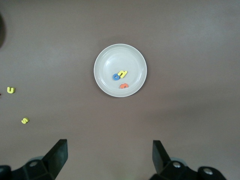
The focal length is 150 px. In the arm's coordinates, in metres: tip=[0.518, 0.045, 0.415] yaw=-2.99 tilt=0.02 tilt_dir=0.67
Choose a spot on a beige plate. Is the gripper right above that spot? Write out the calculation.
Beige plate: at (109, 56)
Going straight down, the gripper lands at: (119, 92)
Gap right in the picture: about -0.036 m
Gap up in the picture: about 0.139 m
Picture right, in the arm's axes = (cos(yaw), sin(yaw)) = (cos(-2.99), sin(-2.99)) = (-0.989, -0.151)
Picture up, in the arm's axes = (-sin(yaw), cos(yaw)) = (0.151, -0.989)
Move = gap right * picture right + gap up * picture up = -0.036 * (-0.989, -0.151) + 0.139 * (0.151, -0.989) = (0.057, -0.132) m
Goal = tip + move = (0.518, 0.045) + (0.057, -0.132) = (0.575, -0.087) m
Distance to move = sqrt(0.057^2 + (-0.132)^2) = 0.144 m
Lined up (within 0.02 m)? 0.144 >= 0.02, so no
